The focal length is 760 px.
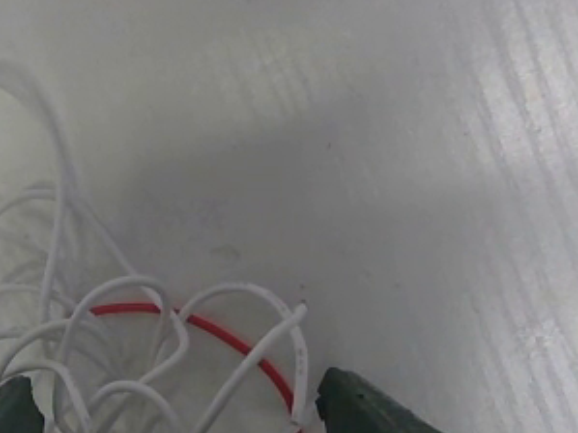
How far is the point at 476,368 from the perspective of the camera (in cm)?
14.8

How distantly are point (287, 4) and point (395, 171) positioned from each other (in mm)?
36

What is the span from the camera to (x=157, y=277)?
0.151 m

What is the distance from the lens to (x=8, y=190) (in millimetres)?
153

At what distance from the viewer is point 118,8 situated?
0.145 metres

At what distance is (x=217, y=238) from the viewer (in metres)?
0.150

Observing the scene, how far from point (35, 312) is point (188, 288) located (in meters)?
0.035

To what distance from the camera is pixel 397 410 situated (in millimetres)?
119

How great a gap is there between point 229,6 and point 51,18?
35 mm

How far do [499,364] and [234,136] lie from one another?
67mm

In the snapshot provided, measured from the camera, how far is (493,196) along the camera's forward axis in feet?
0.469

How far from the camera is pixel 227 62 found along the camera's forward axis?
0.145 m

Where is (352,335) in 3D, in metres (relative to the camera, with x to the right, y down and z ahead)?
(0.012, 0.024, 0.150)

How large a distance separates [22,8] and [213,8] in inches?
1.51

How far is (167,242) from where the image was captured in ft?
0.495

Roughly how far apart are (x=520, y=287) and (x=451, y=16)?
5.0 cm

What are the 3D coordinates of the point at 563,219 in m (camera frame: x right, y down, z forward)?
(0.048, 0.001, 0.142)

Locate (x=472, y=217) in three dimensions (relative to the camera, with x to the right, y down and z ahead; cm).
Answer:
(3.3, 0.1, 14.4)
